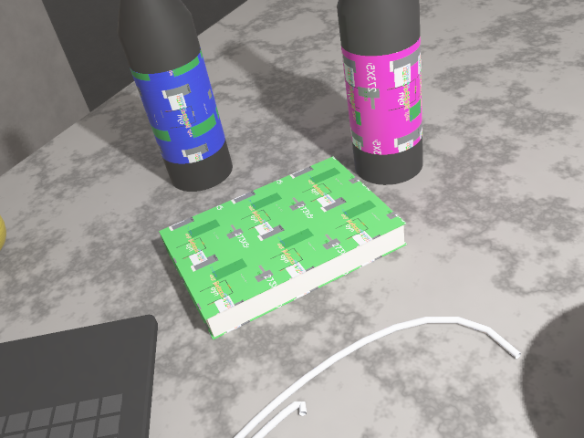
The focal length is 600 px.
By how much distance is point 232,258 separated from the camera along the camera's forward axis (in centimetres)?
55.3

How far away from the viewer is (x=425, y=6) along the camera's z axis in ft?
3.228

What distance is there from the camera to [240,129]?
78.2 cm

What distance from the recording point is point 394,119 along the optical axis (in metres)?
0.591

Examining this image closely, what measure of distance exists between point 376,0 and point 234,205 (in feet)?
0.785

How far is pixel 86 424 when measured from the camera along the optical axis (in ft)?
1.506

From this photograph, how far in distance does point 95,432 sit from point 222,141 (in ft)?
1.129

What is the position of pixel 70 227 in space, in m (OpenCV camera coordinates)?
(-0.250, 0.010, 0.677)

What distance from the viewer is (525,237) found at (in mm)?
552

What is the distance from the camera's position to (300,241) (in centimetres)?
55.6

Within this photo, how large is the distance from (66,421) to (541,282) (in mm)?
404

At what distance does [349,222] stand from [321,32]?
1.670ft

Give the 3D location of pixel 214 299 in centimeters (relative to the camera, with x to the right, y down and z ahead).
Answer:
(-6.7, 7.0, 51.7)

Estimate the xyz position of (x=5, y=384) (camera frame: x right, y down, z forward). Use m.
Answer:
(-0.241, 0.139, 0.503)

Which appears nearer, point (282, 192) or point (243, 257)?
point (243, 257)

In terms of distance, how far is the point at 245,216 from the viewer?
59.7 centimetres

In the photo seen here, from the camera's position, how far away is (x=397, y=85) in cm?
56.8

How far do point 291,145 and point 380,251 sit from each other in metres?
0.227

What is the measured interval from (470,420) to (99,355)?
12.02 inches

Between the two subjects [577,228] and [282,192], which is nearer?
[577,228]
